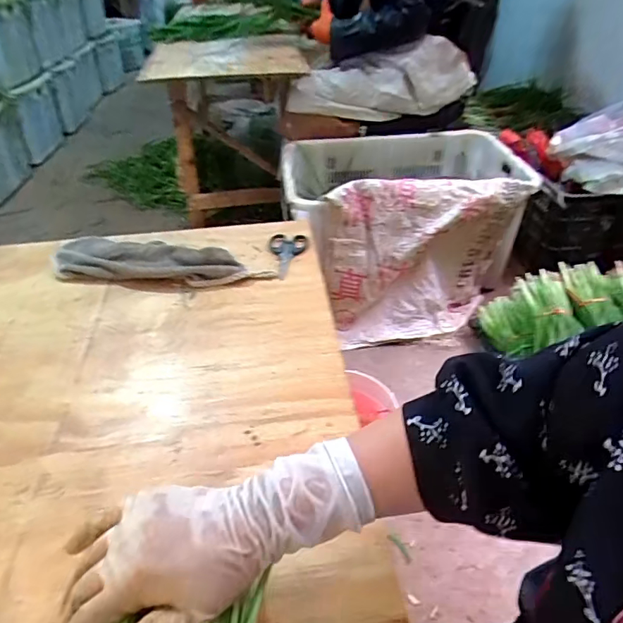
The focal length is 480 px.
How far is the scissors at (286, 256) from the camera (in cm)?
74.3
